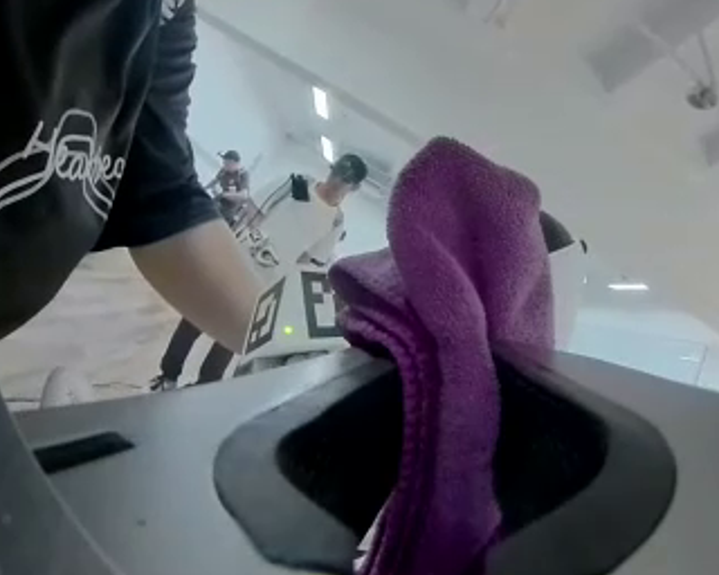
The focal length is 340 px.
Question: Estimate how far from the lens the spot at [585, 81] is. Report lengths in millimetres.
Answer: Approximately 2316 millimetres.

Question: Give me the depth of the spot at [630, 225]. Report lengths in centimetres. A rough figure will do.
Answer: The spot at [630, 225] sits about 263 centimetres away.

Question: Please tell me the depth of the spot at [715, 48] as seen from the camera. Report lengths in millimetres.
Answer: That's 1208 millimetres.

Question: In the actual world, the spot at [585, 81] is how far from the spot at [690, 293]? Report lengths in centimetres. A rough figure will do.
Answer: I get 267 centimetres.

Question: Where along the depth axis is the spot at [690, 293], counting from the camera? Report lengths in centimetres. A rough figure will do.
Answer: 269 centimetres.

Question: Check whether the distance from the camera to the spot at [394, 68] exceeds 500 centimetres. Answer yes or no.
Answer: No

